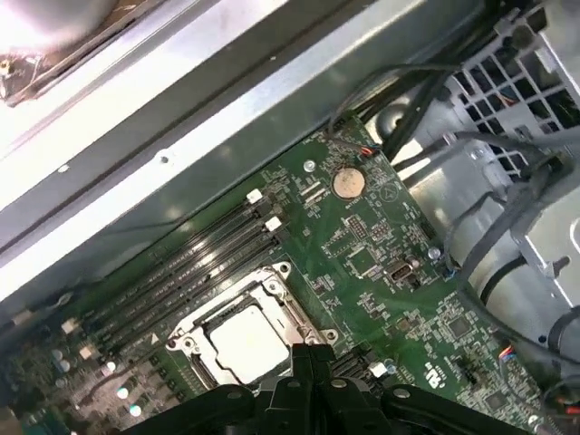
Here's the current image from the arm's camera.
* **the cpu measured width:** 4 centimeters.
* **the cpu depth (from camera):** 24 centimeters.
